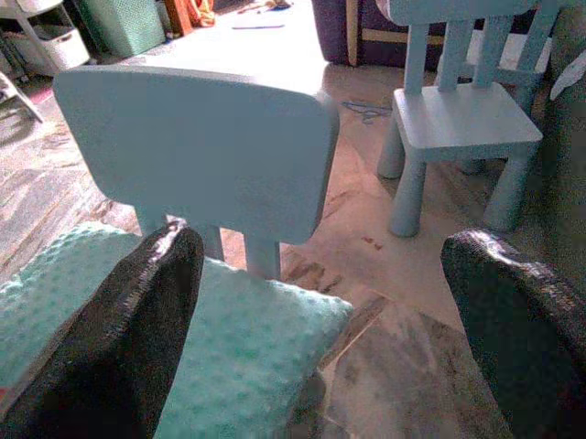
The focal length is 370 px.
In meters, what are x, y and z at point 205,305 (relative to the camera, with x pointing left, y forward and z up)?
(0.094, 0.401, -0.095)

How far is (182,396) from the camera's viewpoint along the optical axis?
0.33 metres

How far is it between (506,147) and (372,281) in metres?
0.45

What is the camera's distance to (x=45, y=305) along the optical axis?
421 mm

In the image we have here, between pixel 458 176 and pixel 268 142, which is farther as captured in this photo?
pixel 458 176

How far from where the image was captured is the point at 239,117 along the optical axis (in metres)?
0.38

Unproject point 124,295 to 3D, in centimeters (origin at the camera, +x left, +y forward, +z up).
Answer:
(2.9, 6.5, -1.4)

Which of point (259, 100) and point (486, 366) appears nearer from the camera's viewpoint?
point (486, 366)

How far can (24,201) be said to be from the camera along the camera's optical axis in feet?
4.50

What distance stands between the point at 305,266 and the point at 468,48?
30.44 inches

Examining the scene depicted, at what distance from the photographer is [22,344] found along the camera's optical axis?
397 mm

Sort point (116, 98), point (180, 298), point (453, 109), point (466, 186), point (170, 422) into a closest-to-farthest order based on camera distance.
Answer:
1. point (180, 298)
2. point (170, 422)
3. point (116, 98)
4. point (453, 109)
5. point (466, 186)

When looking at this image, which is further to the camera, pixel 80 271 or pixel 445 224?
pixel 445 224

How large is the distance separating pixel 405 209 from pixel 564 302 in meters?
0.97

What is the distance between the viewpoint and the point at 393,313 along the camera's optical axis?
2.940ft

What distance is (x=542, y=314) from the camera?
66 millimetres

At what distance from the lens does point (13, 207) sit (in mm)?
1357

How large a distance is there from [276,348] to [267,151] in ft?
0.65

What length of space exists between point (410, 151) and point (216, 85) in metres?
0.62

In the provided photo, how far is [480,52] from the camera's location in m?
0.98

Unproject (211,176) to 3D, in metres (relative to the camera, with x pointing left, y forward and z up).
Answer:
(0.094, 0.436, 0.047)

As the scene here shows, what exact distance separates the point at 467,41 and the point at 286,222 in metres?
0.94

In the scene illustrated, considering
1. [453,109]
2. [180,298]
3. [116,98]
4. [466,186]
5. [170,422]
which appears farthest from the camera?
[466,186]
